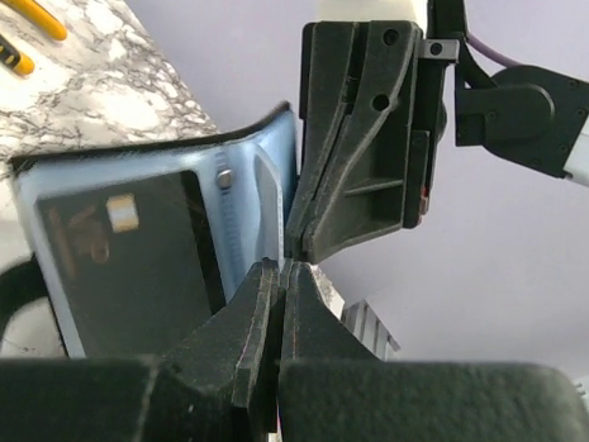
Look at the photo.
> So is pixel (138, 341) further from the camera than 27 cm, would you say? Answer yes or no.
no
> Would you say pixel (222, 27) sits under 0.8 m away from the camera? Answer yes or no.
yes
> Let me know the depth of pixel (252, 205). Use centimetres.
Looks like 17.9 cm.
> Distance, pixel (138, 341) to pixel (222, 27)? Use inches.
Estimated: 19.8 in.
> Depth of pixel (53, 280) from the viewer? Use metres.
0.171 m.
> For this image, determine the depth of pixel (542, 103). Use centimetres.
It's roughly 28.1 cm from the lens.
